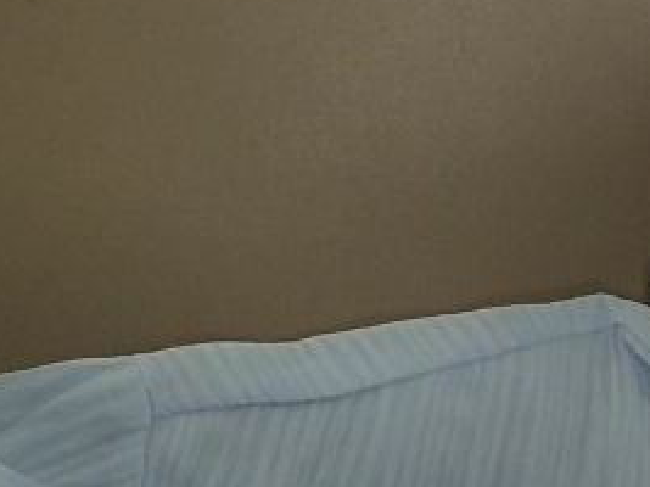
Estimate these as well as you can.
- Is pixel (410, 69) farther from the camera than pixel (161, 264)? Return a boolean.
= True
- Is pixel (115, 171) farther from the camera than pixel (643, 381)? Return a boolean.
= False
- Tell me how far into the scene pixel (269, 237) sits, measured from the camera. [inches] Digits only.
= 11.6
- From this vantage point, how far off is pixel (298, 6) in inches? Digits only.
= 12.3
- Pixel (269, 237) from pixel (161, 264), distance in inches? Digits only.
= 1.2
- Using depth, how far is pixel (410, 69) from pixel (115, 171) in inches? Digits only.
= 3.7
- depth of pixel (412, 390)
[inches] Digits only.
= 11.9
